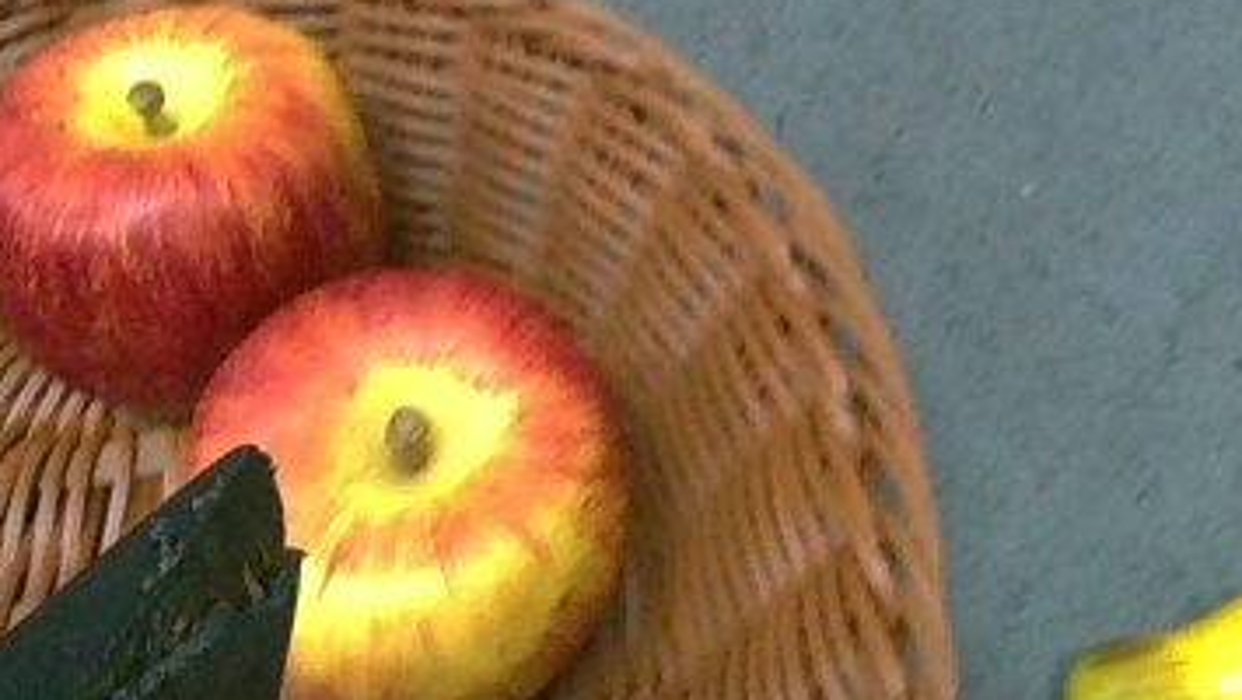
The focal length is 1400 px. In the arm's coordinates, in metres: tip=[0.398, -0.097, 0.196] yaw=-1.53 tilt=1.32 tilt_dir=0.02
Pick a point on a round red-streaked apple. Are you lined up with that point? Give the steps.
Round red-streaked apple: pixel (432, 418)
Spot straight below the gripper: below the image
Gap right in the image ≈ -0.040 m
Gap up in the image ≈ 0.066 m
Image right, in the arm's axes = (cos(yaw), sin(yaw)) = (cos(-1.53), sin(-1.53)) = (0.041, -0.999)
Image up, in the arm's axes = (-sin(yaw), cos(yaw)) = (0.999, 0.041)
Move = gap right × image right + gap up × image up = -0.040 × (0.041, -0.999) + 0.066 × (0.999, 0.041) = (0.064, 0.043) m
Goal = tip + move = (0.398, -0.097) + (0.064, 0.043) = (0.462, -0.054) m
Distance to move = √(0.064² + 0.043²) = 0.077 m
Lined up (within 0.02 m)? 0.077 ≥ 0.02, so no
